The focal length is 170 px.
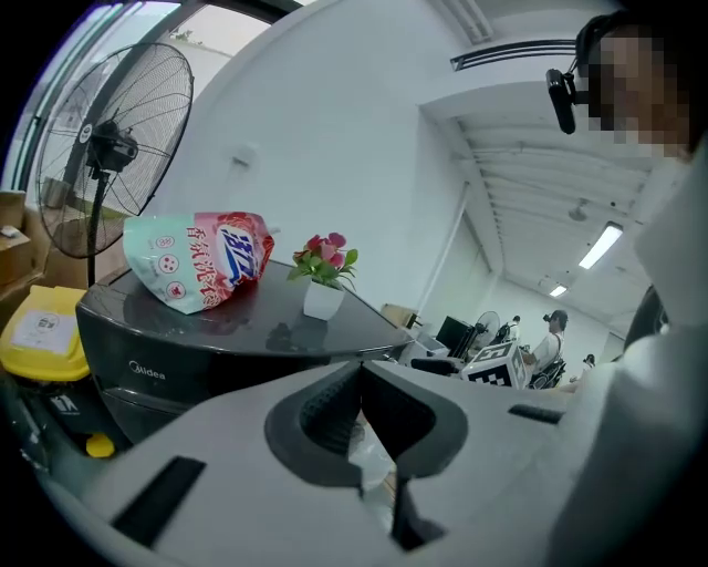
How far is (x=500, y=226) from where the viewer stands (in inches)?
97.25

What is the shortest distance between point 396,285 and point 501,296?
4693 mm

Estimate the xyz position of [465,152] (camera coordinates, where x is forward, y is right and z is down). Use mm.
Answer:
(1377, 1197, -1424)

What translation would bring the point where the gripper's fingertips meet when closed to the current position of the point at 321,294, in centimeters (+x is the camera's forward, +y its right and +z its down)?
(17.7, -7.0, -3.1)

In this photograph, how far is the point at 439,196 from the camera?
1497 mm

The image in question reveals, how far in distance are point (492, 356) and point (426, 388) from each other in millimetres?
191

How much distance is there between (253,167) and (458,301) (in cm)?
373.0

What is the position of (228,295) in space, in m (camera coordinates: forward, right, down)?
(0.207, -0.186, 0.021)

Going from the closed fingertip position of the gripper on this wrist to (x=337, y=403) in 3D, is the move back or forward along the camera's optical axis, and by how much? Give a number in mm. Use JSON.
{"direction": "back", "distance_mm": 32}

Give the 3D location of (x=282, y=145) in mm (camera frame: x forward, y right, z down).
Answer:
(666, -374, -684)

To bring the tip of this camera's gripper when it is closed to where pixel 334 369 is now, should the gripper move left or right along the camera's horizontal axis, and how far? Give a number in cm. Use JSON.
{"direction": "left", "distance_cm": 2.1}

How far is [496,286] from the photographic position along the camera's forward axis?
13.989ft

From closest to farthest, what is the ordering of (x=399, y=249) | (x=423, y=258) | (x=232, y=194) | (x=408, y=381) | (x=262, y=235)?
(x=408, y=381) < (x=262, y=235) < (x=232, y=194) < (x=399, y=249) < (x=423, y=258)

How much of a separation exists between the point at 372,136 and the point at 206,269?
1216mm

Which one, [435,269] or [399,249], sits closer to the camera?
[399,249]

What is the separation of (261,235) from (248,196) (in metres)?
0.602

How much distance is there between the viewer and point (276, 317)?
0.811 feet

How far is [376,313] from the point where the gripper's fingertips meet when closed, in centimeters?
39.0

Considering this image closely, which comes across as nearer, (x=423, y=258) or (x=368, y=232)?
(x=368, y=232)

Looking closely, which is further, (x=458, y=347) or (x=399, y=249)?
(x=458, y=347)

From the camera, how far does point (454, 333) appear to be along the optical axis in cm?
211.9

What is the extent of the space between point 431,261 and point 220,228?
1.912 metres

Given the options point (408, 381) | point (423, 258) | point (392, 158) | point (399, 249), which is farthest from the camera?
point (423, 258)

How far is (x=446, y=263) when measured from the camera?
7.418 ft

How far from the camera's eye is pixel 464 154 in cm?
139.5

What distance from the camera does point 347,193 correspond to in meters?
0.964

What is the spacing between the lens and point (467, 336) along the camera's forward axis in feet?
6.667
